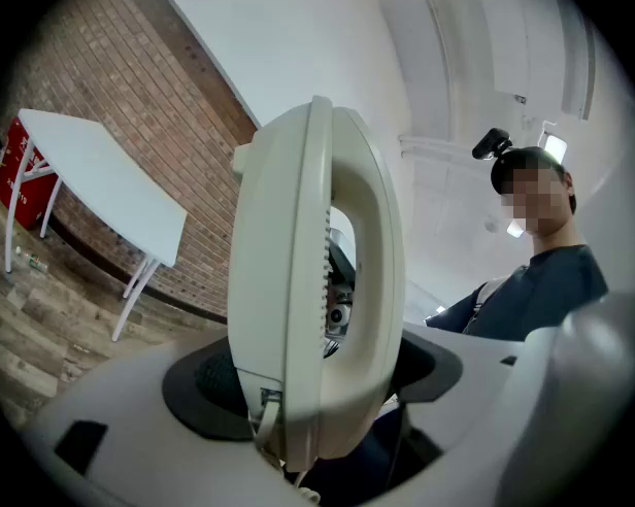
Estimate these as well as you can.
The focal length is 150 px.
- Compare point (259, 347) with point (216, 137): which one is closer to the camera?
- Point (259, 347).
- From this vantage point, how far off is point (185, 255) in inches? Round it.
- About 36in.
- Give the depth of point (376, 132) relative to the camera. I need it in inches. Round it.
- About 46in.
